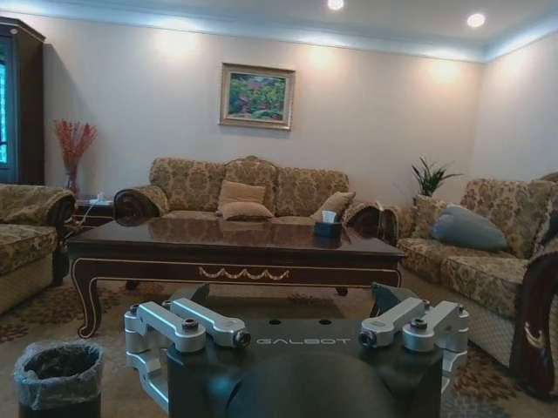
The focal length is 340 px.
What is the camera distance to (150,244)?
1.661 metres

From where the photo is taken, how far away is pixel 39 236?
1.979 metres

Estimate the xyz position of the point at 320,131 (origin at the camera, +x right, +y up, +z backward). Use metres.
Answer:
(0.520, 0.913, -3.867)

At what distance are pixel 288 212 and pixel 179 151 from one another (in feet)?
4.501

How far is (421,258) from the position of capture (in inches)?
89.57

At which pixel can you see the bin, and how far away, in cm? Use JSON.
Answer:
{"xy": [58, 380], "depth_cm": 96.1}

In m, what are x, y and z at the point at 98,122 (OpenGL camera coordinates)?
(-1.878, 0.953, -3.618)

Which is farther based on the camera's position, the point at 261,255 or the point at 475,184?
the point at 475,184

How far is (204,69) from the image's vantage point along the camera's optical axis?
367.2cm

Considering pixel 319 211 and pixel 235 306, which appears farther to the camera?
pixel 319 211

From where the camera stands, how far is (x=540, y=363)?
1414 millimetres

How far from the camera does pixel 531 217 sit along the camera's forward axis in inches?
87.38

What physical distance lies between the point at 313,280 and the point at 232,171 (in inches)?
80.11

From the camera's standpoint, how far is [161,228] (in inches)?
80.28

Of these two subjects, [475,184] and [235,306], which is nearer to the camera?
[235,306]

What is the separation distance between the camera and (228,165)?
360.0cm

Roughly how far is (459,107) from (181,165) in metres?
3.262

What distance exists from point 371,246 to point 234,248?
2.553ft
